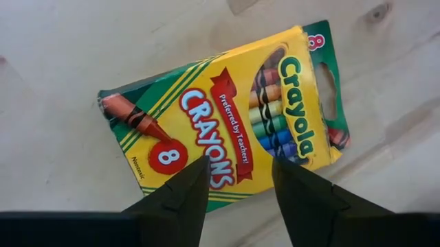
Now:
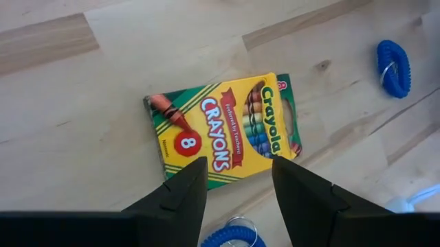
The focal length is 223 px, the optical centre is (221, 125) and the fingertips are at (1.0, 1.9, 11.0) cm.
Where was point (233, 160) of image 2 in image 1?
[238, 172]
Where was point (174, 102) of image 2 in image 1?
[139, 104]
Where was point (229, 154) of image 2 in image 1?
[232, 165]
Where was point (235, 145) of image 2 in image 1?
[239, 151]
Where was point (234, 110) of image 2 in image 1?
[234, 103]
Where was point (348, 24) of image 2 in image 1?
out of view
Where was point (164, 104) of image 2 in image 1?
[124, 109]
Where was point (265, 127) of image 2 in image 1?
[288, 121]
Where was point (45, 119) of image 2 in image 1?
out of view
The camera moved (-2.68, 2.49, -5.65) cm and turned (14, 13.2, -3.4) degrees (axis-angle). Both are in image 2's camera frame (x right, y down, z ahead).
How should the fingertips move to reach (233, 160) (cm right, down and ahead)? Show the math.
Same point in image 1: (238, 172)
Lens distortion: small
Without the rotation = (238, 172) rotated by (-14, -13.2, 3.4) degrees = (180, 234)
Shift in y = 234 - 160 = 74 px
Pixels from centre = 234 - 125 = 109 px
Depth = (focal length × move down - pixels from centre × move ahead) / shift = (223 × 2.49 - 109 × (-5.65)) / 74 = (555.27 - (-615.85)) / 74 = 1171.12 / 74 = 15.8 cm
Right of the camera = (x - centre x) × depth / focal length = (233 - 221) × 15.8 / 223 = 0.9 cm
Down from the camera = (y - centre y) × depth / focal length = (160 - 125) × 15.8 / 223 = 2.5 cm
From the fingertips = (right, down, depth) - fingertips = (0.9, 2.5, 15.8) - (1.0, 1.9, 11.0) = (-0.1, 0.6, 4.8) cm
Between the fingers? no
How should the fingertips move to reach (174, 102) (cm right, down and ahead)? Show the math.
Same point in image 1: (139, 104)
Lens distortion: small
Without the rotation = (139, 104) rotated by (-14, -13.2, 3.4) degrees = (73, 153)
Shift in x = 73 - 174 = -101 px
Pixels from centre = 73 - 221 = -148 px
Depth = (focal length × move right - pixels from centre × move ahead) / shift = (223 × (-2.68) - (-148) × (-5.65)) / (-101) = (-597.64 - 836.2) / (-101) = -1433.84 / (-101) = 14.2 cm
Right of the camera = (x - centre x) × depth / focal length = (174 - 221) × 14.2 / 223 = -3.0 cm
Down from the camera = (y - centre y) × depth / focal length = (102 - 125) × 14.2 / 223 = -1.5 cm
From the fingertips = (right, down, depth) - fingertips = (-3.0, -1.5, 14.2) - (1.0, 1.9, 11.0) = (-4.0, -3.4, 3.2) cm
Between the fingers? no
